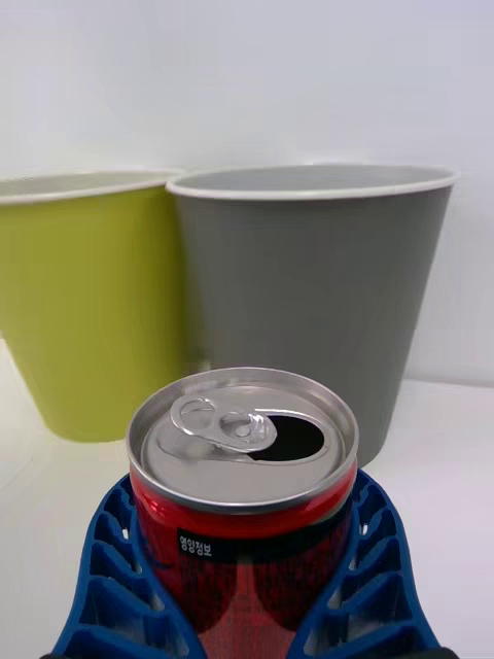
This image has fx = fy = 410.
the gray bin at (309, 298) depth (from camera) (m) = 0.246
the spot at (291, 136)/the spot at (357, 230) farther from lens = spot at (291, 136)
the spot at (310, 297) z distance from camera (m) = 0.245
